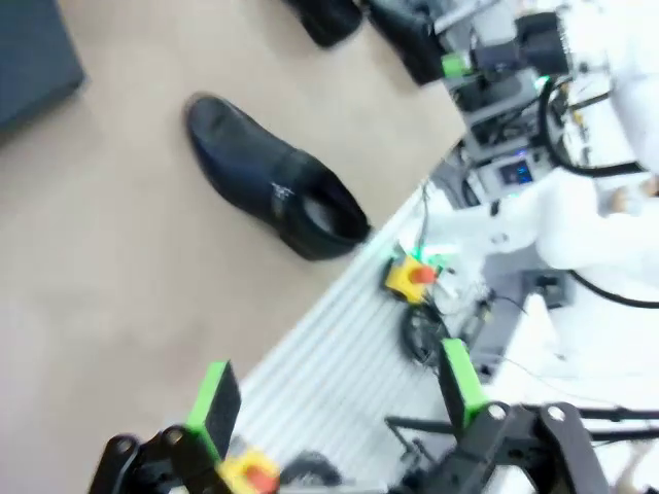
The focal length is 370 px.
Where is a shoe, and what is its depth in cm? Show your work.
Location: (273, 180)
Opposite edges: (246, 212), (294, 147)
Span in pixels = √((294 − 246)² + (212 − 147)²) = 81 px
Actual span ≈ 9.4 cm
Distance = focal length × actual span / span in pixels = 370 × 9.4 / 81 = 42.9 cm
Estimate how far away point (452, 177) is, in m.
2.40
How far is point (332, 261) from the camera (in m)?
0.53
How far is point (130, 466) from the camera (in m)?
0.08
